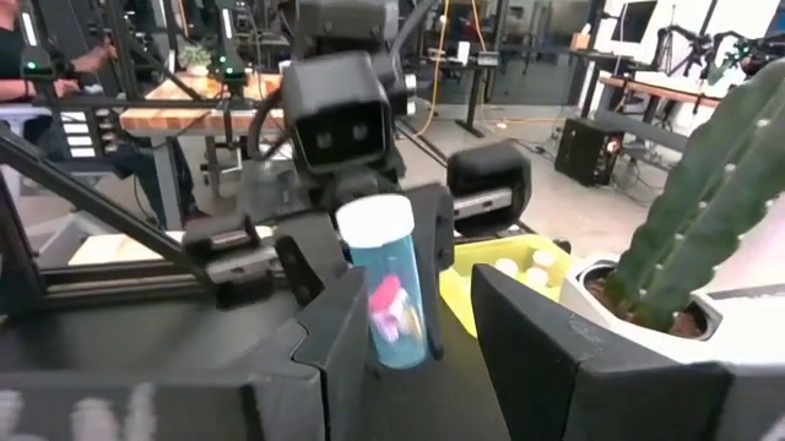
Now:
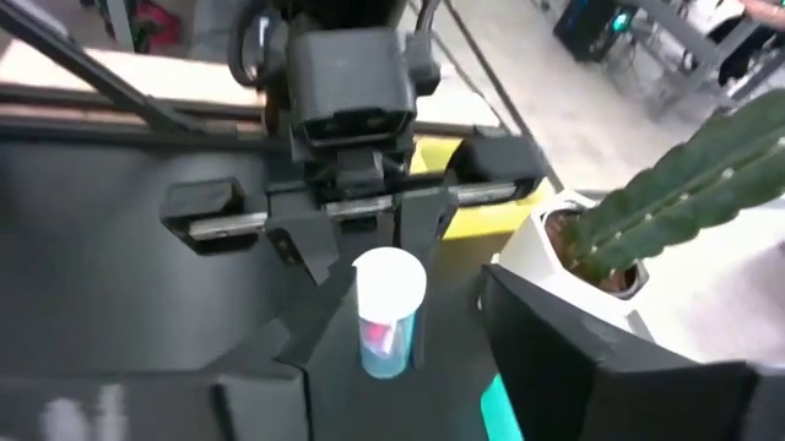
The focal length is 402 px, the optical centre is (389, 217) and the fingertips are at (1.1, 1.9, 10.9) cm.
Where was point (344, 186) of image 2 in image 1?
[342, 196]
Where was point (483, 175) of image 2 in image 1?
[476, 187]
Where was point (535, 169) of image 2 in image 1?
[518, 158]
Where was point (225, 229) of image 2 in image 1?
[240, 266]
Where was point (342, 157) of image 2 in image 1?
[339, 174]
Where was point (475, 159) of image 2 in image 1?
[460, 163]
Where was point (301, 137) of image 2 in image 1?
[302, 166]
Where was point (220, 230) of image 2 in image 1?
[236, 268]
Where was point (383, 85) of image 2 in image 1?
[357, 83]
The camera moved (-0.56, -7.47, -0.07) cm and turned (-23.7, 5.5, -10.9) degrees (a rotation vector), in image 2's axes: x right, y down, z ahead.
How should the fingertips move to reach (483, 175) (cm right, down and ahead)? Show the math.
Same point in image 1: (476, 187)
Lens distortion: small
Corrected for the turn = (476, 187) rotated by (23.7, -5.5, 10.9) degrees = (465, 23)
Shift in y = 23 − 175 = -152 px
Pixels from centre = 23 − 217 = -194 px
Depth = (focal length × move down − pixels from centre × move ahead) / shift = (402 × (-7.47) − (-194) × (-0.07)) / (-152) = (-3002.94 − 13.58) / (-152) = -3016.52 / (-152) = 19.8 cm
Right of the camera = (x − centre x) × depth / focal length = (483 − 389) × 19.8 / 402 = 4.6 cm
Down from the camera = (y − centre y) × depth / focal length = (175 − 217) × 19.8 / 402 = -2.1 cm
Offset = (right, down, depth) − fingertips = (4.6, -2.1, 19.8) − (1.1, 1.9, 10.9) = (3.5, -4.0, 8.9) cm
Between the fingers? no
